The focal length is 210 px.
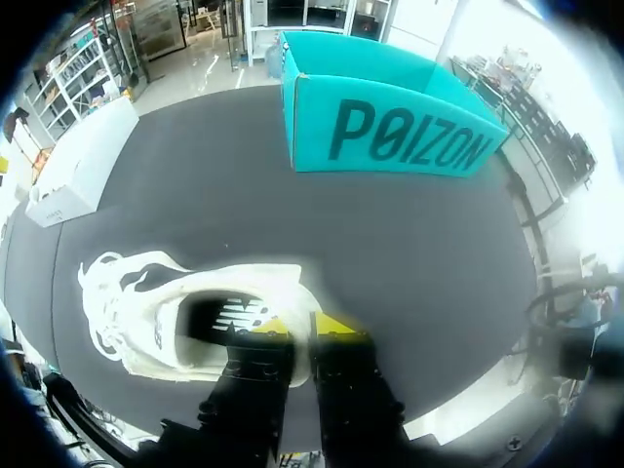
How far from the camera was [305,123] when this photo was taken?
0.216 meters

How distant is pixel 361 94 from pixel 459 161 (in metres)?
0.254

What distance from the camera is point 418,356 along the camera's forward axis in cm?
21.2

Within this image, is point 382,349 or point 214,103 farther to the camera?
point 214,103

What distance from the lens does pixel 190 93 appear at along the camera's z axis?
1.665m

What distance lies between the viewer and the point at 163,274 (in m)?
0.188

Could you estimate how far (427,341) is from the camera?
0.220 m

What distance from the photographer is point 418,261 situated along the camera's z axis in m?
0.262

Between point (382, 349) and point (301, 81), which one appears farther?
point (382, 349)

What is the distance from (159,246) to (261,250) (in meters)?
0.155

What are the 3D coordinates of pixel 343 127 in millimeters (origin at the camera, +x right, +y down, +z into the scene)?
(47, -135, 225)

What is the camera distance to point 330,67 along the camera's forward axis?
35.3 cm

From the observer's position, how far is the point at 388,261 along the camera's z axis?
25.9 centimetres

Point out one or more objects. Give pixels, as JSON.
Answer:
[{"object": "sneaker", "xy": [175, 310]}]

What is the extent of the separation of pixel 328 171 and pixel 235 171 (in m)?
0.143

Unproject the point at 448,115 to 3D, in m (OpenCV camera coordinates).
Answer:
(0.198, -0.167, 0.195)

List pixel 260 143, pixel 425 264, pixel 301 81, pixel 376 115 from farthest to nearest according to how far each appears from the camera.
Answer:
pixel 260 143 → pixel 425 264 → pixel 376 115 → pixel 301 81

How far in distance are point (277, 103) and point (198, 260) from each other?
348 mm
